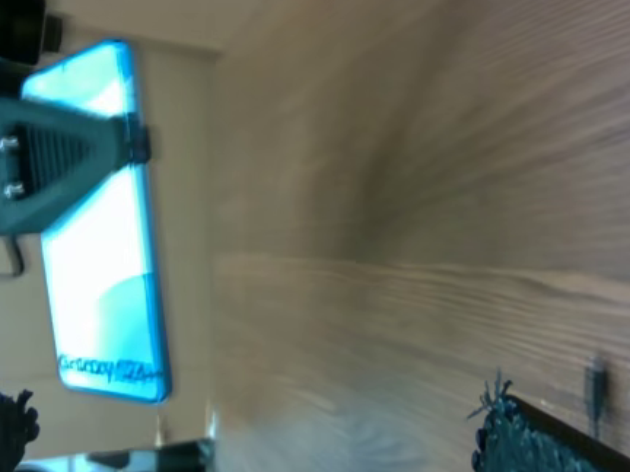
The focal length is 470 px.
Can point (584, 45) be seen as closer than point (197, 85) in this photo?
Yes

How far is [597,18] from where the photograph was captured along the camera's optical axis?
29.5 cm

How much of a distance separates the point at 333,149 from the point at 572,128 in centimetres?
27.8

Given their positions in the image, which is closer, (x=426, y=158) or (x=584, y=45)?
(x=584, y=45)

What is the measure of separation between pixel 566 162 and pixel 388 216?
17.5 cm

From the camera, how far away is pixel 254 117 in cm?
76.3

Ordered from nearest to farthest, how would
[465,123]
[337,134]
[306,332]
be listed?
[465,123] → [337,134] → [306,332]

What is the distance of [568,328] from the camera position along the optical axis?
1.001ft

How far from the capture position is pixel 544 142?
1.055ft

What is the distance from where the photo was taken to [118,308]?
7.80 inches

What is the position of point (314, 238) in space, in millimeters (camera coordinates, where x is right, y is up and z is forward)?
(-3, -3, 584)

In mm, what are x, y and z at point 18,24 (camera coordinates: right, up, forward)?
(-148, 106, 220)

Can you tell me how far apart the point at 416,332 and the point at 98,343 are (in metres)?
0.287

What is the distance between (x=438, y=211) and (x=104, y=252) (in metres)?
0.281

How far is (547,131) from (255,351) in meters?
0.545

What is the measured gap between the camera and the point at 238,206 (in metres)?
0.818

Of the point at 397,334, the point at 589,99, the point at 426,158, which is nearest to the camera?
the point at 589,99

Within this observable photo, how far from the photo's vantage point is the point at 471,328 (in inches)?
14.55

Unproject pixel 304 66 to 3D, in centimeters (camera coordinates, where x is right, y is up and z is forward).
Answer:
(-1.6, 21.7, 61.2)

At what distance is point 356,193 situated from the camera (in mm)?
507

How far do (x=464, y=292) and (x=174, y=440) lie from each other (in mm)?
772

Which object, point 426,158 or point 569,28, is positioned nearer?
point 569,28

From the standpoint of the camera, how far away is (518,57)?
340 millimetres
